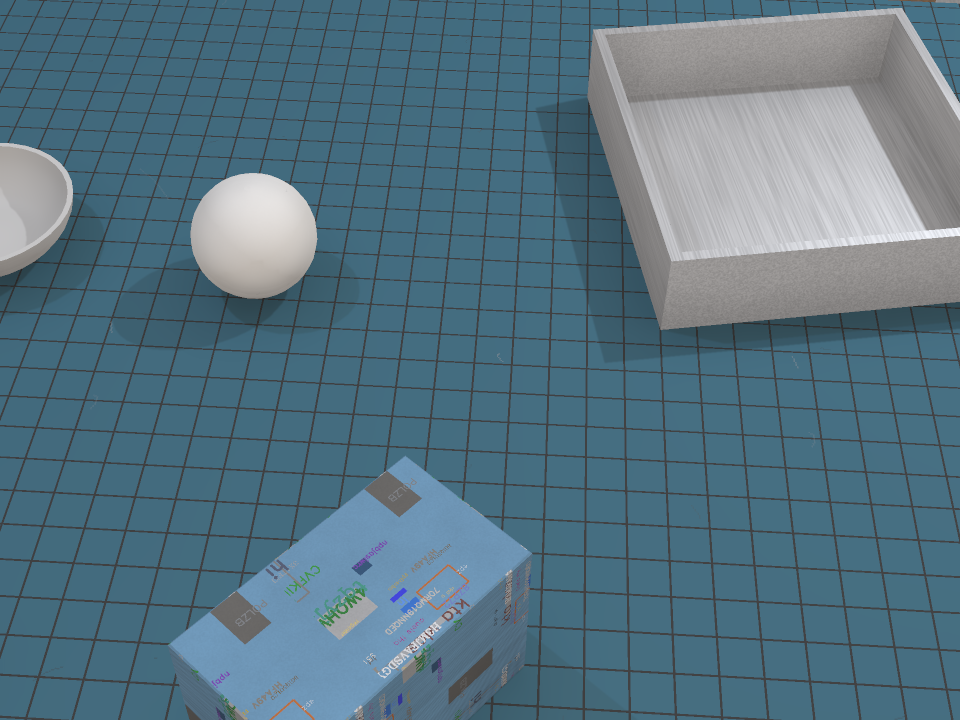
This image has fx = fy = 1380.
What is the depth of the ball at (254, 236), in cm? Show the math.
Physical span ≈ 6.5 cm
Opposite edges: (209, 191), (298, 280)
Span in pixels = √((298 − 209)² + (280 − 191)²) = 126 px
Depth = focal length × physical span / span in pixels = 1380 × 6.5 / 126 = 71.2 cm
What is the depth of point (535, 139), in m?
0.851
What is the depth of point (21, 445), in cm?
68.4
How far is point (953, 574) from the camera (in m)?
0.639
